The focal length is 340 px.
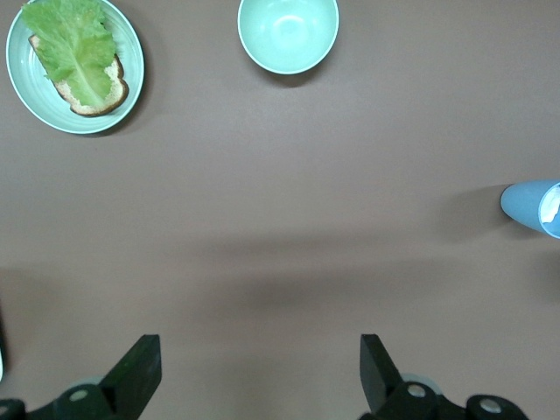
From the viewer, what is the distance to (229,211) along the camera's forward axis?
54.1 centimetres

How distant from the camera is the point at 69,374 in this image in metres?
0.596

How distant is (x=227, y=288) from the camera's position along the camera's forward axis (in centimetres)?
56.3

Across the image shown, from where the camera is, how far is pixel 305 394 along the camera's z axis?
0.592 metres

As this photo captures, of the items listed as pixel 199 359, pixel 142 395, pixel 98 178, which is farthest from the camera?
pixel 199 359

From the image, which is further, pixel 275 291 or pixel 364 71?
pixel 275 291

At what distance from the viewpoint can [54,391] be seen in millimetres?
603

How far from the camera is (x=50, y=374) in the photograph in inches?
23.52

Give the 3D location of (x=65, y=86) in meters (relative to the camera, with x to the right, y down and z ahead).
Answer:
(-0.320, -0.188, 0.495)

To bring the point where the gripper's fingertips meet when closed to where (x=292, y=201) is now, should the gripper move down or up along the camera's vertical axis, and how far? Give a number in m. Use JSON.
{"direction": "up", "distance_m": 0.081}

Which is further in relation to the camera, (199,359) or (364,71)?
(199,359)

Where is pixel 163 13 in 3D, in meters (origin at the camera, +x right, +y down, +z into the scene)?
(-0.176, -0.295, 0.495)

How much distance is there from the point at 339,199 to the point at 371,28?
10.08 inches

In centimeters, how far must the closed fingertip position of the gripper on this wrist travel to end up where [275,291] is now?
40.3

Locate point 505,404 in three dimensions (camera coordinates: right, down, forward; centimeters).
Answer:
(6.2, 5.3, 9.3)

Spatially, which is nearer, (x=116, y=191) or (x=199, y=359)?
(x=116, y=191)

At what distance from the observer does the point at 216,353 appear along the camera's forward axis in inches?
22.95

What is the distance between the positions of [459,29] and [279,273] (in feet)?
1.497

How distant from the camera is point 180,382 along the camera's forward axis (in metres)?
0.594

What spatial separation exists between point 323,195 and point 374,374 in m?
0.420

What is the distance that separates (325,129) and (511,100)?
28.1cm

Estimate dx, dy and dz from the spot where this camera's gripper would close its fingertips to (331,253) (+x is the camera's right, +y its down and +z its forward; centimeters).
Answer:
(8.9, 0.2, 38.5)

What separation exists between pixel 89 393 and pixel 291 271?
45.8 centimetres

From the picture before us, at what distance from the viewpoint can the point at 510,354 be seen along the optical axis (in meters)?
0.571

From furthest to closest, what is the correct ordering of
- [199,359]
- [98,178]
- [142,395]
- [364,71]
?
[199,359] → [98,178] → [364,71] → [142,395]

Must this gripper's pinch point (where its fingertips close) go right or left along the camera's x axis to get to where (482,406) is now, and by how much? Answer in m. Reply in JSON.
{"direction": "right", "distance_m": 0.067}

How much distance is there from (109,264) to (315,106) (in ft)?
1.380
